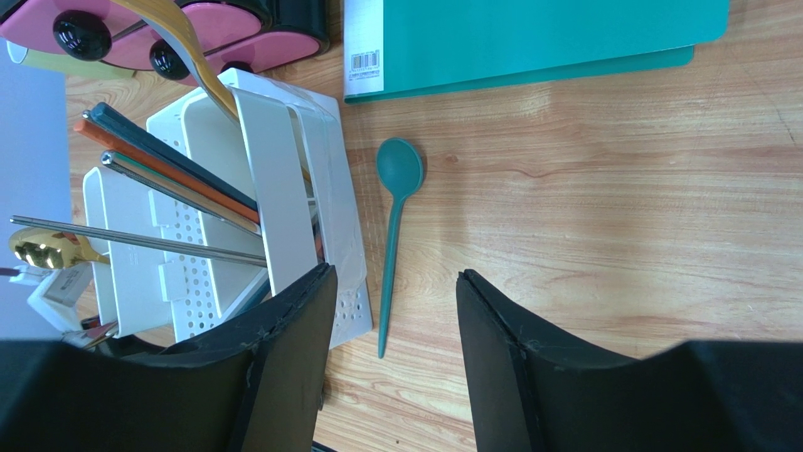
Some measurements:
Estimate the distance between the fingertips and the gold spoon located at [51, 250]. That's about 27.9 centimeters.
